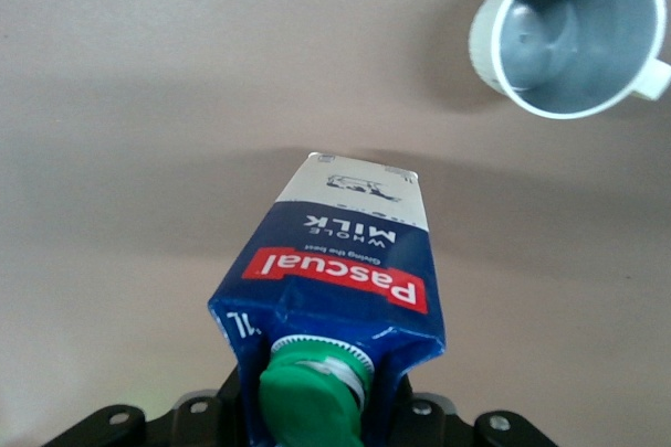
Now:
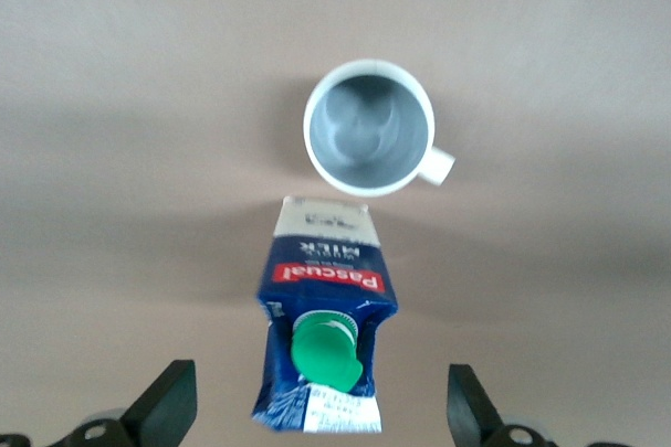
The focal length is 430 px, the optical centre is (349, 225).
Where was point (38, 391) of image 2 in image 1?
[192, 338]
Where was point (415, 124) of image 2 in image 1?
[615, 29]
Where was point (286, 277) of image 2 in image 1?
moved
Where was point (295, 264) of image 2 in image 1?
moved
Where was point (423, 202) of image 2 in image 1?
[599, 132]
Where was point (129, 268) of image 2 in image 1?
hidden
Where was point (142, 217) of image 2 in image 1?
[283, 166]
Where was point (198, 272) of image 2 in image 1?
hidden
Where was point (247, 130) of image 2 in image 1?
[393, 61]
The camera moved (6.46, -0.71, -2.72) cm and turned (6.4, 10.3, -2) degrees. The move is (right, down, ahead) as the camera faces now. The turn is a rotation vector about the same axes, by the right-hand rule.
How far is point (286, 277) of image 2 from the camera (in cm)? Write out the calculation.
In image 1: it moved, so can't triangulate
Depth by eye: about 23.0 cm
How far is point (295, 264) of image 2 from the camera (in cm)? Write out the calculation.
In image 1: it moved, so can't triangulate
Depth by eye: about 24.4 cm
